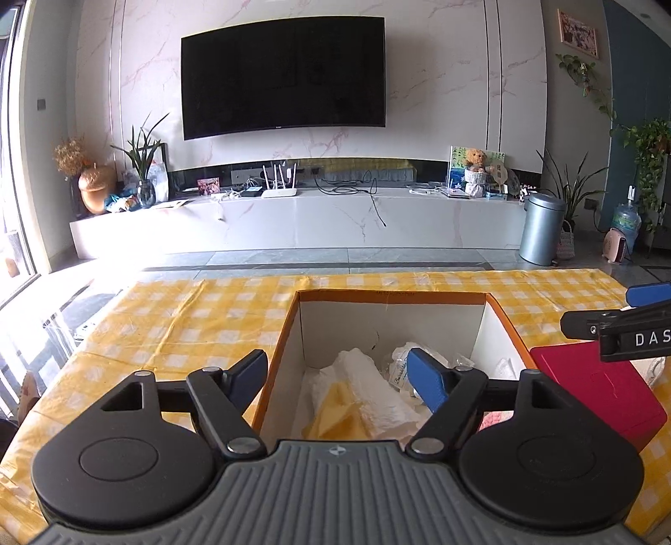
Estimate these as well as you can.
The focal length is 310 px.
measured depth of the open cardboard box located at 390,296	0.32 m
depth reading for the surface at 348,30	1.33 m
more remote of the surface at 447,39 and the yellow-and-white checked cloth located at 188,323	The surface at 447,39
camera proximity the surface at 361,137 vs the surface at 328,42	The surface at 328,42
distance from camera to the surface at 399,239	1.77 m
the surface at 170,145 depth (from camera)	1.72 m
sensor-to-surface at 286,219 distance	1.71 m
